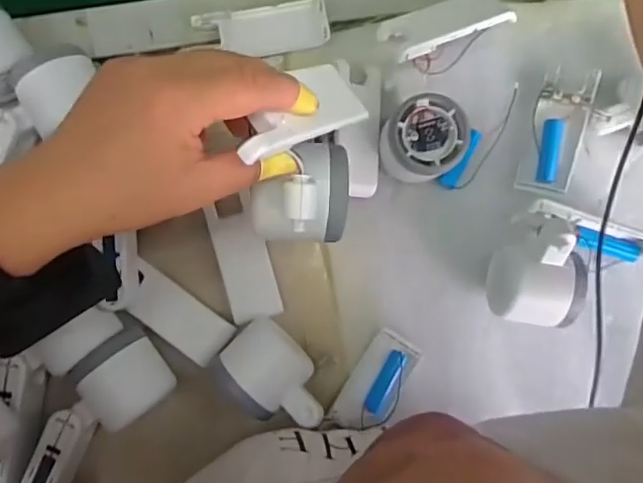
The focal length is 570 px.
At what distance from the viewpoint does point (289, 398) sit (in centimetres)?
39.5

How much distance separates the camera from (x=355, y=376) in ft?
1.438

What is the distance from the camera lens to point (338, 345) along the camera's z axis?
1.461 feet

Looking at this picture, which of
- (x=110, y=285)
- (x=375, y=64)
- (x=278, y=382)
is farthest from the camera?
(x=375, y=64)

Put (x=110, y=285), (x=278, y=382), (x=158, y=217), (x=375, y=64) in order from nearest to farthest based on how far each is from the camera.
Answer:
(x=158, y=217)
(x=110, y=285)
(x=278, y=382)
(x=375, y=64)

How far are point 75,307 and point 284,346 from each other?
160mm

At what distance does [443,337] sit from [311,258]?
0.123 m

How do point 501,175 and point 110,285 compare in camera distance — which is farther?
point 501,175

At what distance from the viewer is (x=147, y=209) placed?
25.1 centimetres

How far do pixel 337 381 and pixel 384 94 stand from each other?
22.5 cm

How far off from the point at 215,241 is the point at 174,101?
19.8cm

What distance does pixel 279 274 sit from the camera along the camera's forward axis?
443 mm

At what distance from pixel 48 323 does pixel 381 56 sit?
0.309m

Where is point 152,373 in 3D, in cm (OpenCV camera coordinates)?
(-12.0, 9.4, 39.6)

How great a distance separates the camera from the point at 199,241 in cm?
42.9

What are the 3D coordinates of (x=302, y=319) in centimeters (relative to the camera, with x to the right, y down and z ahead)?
(-1.5, 6.1, 44.5)

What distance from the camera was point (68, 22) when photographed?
17.33 inches

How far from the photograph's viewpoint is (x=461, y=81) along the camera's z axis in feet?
1.528

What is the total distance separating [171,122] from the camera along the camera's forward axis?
24.1 centimetres

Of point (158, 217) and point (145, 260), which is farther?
point (145, 260)

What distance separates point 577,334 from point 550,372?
0.124 ft

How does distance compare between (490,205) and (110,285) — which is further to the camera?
(490,205)

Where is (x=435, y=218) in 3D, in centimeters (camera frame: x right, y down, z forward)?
(9.1, -1.8, 46.2)
